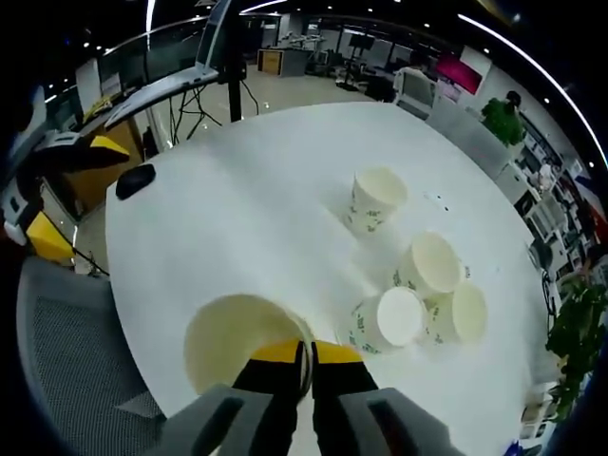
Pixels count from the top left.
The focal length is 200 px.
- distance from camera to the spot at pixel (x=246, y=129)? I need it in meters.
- 0.411 m
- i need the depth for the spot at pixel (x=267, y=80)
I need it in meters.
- 2.856 m
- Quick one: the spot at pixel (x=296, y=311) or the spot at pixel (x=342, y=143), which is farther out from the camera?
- The spot at pixel (x=342, y=143)
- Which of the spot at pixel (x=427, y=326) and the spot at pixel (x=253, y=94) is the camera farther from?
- The spot at pixel (x=253, y=94)
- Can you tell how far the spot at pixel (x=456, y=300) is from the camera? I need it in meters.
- 0.156 m
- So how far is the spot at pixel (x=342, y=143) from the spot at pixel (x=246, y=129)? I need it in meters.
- 0.233 m
